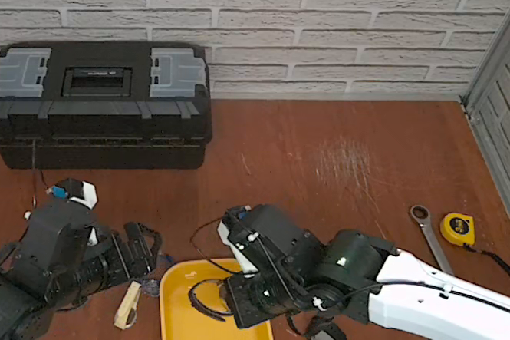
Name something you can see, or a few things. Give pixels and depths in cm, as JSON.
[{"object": "black digital watch", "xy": [325, 336], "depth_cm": 84.7}, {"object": "black plastic toolbox", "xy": [80, 104], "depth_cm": 97.3}, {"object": "yellow tape measure", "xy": [459, 229], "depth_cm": 99.7}]
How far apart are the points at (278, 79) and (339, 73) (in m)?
0.133
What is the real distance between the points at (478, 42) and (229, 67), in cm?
52.3
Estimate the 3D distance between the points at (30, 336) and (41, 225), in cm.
10.9
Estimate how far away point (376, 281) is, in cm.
52.4
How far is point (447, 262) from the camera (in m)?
0.980
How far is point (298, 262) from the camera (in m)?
0.590
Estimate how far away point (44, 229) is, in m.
0.559
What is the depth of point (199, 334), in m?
0.890
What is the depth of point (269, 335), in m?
0.831
